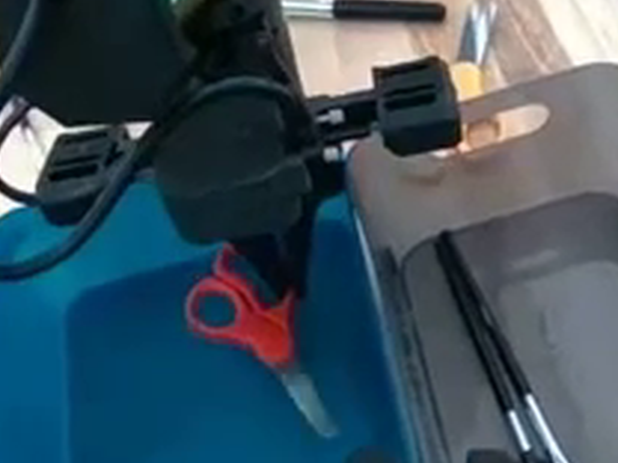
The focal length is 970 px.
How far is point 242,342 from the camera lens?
0.461 m

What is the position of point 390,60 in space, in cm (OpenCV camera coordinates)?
(4.9, -9.9, 57.9)

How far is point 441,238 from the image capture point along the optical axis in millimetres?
491

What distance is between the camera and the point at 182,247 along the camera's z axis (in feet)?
1.732

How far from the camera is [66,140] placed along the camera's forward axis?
0.436 m

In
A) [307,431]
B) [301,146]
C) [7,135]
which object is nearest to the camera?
[301,146]

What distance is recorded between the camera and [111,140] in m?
0.426

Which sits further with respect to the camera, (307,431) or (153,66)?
(307,431)

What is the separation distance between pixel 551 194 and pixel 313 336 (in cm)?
14.0

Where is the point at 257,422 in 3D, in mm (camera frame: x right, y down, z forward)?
(-25, 94, 468)

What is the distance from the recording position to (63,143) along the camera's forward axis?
0.436 meters

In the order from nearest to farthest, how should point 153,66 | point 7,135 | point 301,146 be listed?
point 153,66
point 301,146
point 7,135

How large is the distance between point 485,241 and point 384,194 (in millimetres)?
59

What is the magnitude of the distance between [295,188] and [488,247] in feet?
0.551

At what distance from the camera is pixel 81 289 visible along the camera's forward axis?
1.775ft

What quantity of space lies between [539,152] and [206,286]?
0.173 metres

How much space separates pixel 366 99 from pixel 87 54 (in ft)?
0.464

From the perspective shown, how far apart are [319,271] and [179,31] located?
229 mm

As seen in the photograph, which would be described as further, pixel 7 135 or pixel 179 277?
pixel 7 135

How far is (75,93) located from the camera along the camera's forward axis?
315 mm

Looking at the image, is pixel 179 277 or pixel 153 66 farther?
pixel 179 277

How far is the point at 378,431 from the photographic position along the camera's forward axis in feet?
1.466

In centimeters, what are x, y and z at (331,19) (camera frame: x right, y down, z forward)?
(1.4, -13.0, 61.1)
